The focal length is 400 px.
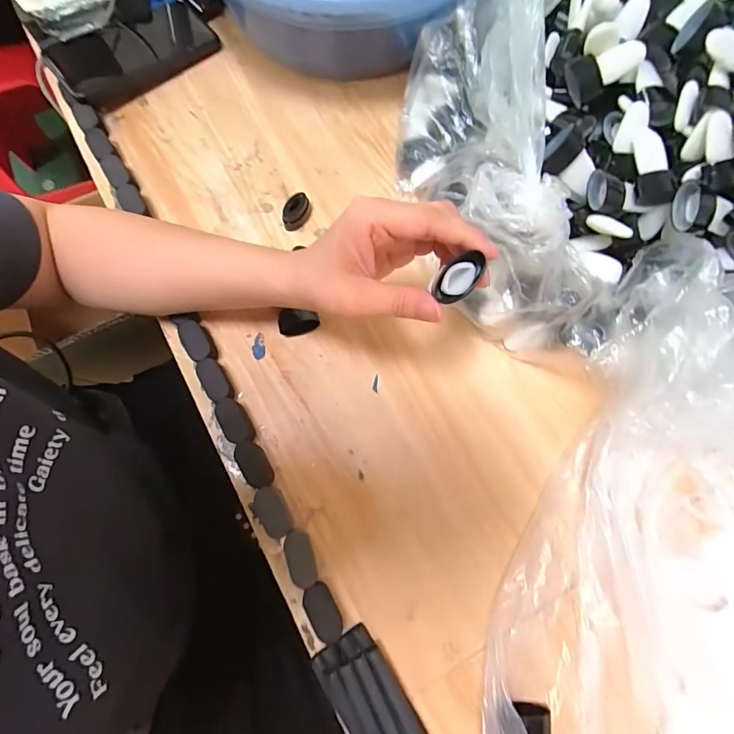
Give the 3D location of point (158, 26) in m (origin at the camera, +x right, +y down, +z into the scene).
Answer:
(-0.232, -0.378, 0.446)

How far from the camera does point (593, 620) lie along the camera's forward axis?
0.276m

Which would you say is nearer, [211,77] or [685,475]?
[685,475]

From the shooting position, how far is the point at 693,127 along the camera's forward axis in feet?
0.971

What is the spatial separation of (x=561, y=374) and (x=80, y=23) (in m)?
0.574

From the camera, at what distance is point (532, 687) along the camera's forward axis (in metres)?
0.274

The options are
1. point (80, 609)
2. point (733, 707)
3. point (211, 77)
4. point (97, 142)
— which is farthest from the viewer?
point (211, 77)

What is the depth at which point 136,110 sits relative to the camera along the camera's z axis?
16.29 inches

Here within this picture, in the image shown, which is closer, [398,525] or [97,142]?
[398,525]

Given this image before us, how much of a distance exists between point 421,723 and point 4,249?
0.424 meters

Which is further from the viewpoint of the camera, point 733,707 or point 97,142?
point 97,142

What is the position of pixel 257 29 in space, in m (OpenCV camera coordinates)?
(-0.106, -0.326, 0.388)

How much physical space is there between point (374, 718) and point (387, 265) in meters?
0.295

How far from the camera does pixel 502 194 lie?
0.276m

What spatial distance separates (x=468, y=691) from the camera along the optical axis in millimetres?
277

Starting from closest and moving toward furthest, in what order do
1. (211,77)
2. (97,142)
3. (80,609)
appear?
1. (80,609)
2. (97,142)
3. (211,77)

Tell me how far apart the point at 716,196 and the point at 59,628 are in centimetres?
49.6

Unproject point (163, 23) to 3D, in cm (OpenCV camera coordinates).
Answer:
(-22.6, -38.2, 44.7)

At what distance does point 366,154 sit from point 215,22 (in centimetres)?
23.3

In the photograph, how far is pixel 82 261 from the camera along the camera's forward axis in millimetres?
306

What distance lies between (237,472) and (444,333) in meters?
0.205

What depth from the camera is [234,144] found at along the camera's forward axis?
15.69 inches

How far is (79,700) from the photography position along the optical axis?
0.203 metres
